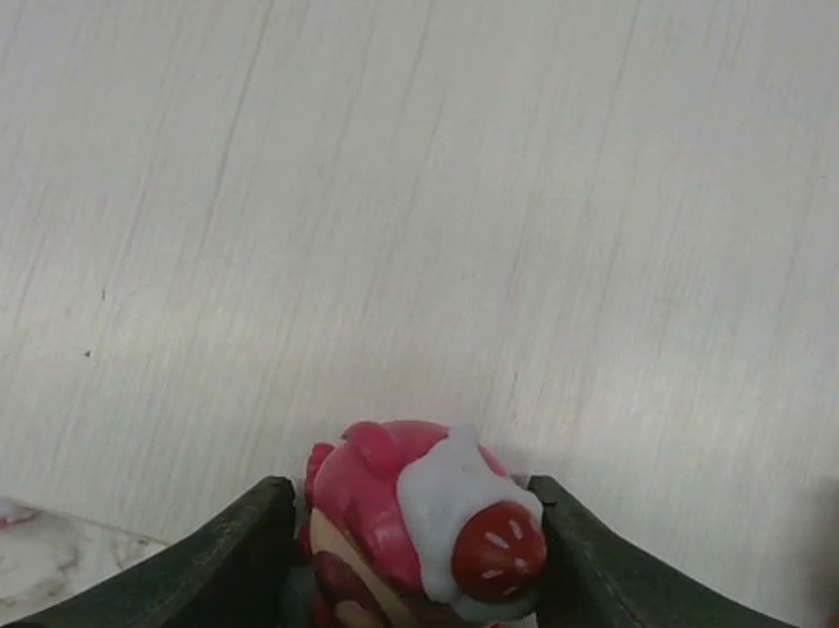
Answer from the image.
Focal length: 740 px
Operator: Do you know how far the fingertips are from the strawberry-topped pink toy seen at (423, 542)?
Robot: The Euclidean distance from the gripper fingertips to the strawberry-topped pink toy seen at (423, 542) is 4.5 cm.
